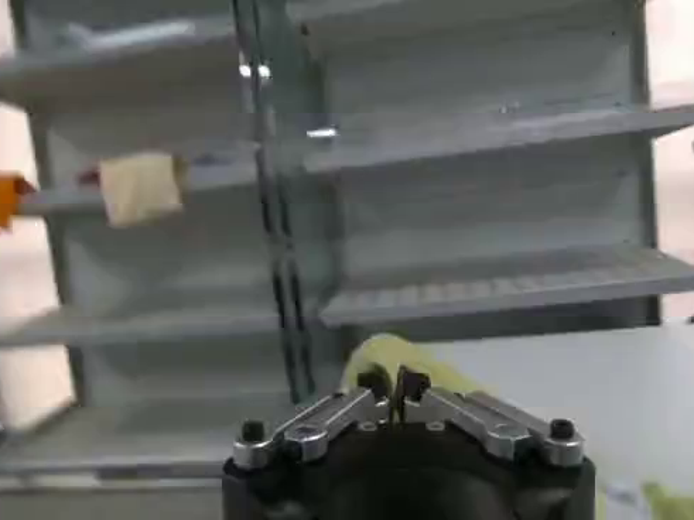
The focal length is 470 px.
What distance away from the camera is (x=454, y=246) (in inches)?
55.16

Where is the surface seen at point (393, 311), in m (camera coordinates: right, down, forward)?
(0.110, 0.121, 1.094)

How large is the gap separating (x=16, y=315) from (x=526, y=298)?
1.932 m

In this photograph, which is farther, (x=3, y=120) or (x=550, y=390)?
(x=3, y=120)

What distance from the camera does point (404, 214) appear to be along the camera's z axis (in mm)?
1408

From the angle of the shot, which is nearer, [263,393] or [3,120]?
[263,393]

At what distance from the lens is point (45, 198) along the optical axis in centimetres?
120.0

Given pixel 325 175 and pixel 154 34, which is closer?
pixel 154 34

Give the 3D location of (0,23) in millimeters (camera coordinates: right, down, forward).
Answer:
(-1236, -845, 1716)

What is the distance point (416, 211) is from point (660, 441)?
42.36 inches

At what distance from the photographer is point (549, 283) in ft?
3.560

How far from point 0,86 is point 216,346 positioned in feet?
3.083

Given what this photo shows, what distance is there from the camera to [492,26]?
1300 mm

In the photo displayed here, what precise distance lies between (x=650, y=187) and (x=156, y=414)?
1633mm

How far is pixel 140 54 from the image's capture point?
116.4cm

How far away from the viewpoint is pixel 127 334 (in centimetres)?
119.0

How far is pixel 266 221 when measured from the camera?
0.993 metres
